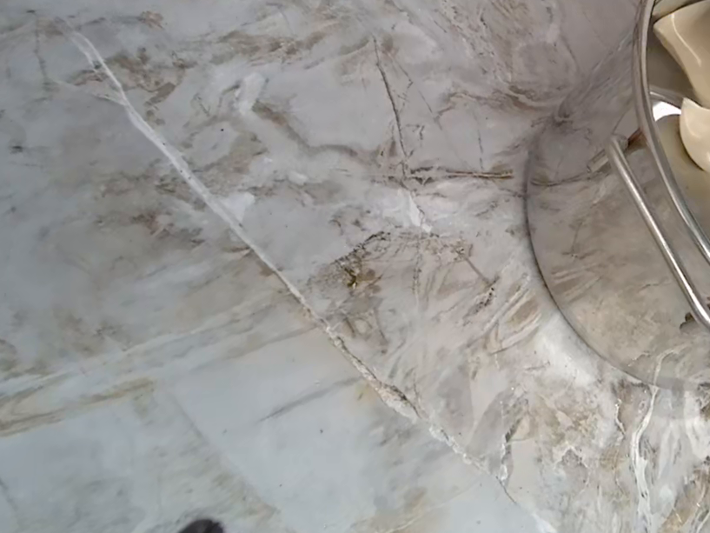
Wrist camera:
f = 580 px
The point at (535, 380) sits 38 centimeters from the camera.
The distance separating the point at (95, 126) and the point at (295, 529) is roughly 24 centimeters.
The scene depth at the point at (266, 127) is 40 centimeters.
The point at (457, 473) lies at roughly 36 centimeters from the camera.
The range from the camera to the point at (136, 63) is 40 centimeters.
As the crow flies, the point at (669, 370) to the point at (457, 473) is 15 centimeters.
